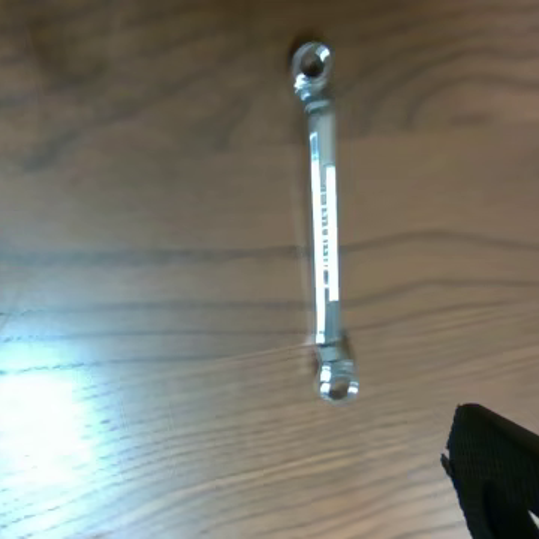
remaining stroke from the gripper tips to the silver metal wrench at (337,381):
12.0 centimetres
lateral move to align with the silver metal wrench:
right: 6.1 centimetres
